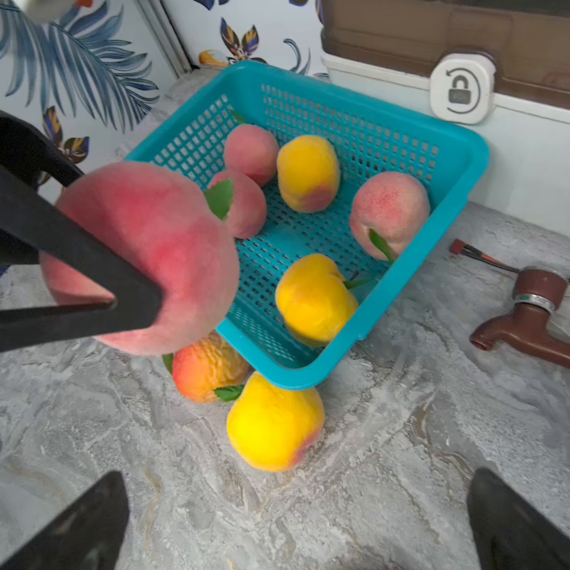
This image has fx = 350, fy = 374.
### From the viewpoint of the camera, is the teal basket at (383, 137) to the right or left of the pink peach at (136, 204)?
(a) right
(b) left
(a)

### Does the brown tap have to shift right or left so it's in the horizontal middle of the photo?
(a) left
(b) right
(a)

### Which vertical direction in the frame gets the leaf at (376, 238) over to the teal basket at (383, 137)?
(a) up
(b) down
(a)

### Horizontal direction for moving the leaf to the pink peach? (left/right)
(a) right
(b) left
(b)

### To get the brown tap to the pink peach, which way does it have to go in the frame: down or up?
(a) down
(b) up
(b)

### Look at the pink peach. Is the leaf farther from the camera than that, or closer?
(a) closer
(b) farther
(b)

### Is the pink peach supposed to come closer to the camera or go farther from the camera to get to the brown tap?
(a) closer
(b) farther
(b)

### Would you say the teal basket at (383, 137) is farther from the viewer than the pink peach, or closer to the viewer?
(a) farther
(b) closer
(a)

